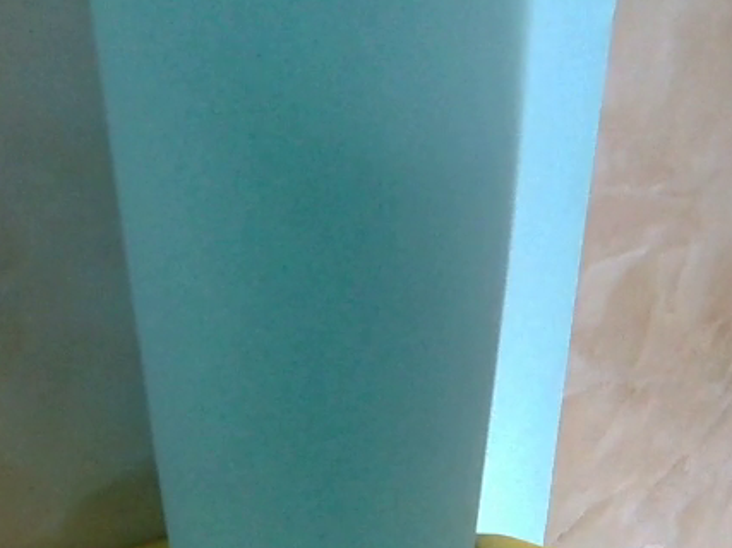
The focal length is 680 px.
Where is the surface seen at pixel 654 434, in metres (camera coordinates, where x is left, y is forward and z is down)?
(-0.072, 0.168, 0.040)

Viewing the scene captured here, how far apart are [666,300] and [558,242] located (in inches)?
1.91

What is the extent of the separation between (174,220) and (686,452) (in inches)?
6.95

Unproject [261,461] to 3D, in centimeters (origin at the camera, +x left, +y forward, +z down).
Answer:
(0.9, 5.5, 1.6)

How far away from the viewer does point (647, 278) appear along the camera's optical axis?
14.1cm

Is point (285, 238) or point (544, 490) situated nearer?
point (285, 238)

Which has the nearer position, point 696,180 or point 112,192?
point 112,192

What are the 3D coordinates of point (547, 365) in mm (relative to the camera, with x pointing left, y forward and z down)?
(-34, 126, 17)

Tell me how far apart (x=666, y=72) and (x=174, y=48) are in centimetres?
10.4

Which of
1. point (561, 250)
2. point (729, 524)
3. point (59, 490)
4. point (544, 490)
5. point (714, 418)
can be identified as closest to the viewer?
point (59, 490)

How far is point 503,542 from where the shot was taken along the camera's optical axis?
0.277 ft

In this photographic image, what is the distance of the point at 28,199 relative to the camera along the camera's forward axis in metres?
0.063

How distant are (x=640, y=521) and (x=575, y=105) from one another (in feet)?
0.404

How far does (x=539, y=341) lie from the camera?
12.2cm

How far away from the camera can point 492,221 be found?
56 mm

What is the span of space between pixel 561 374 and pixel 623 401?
0.031 meters

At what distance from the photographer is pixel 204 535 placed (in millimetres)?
60

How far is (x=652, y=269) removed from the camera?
14.2cm

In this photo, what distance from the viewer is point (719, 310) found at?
169 millimetres

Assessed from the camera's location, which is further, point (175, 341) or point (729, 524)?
point (729, 524)

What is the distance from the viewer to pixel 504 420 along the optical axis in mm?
122

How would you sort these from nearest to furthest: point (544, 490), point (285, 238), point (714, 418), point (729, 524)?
point (285, 238)
point (544, 490)
point (714, 418)
point (729, 524)
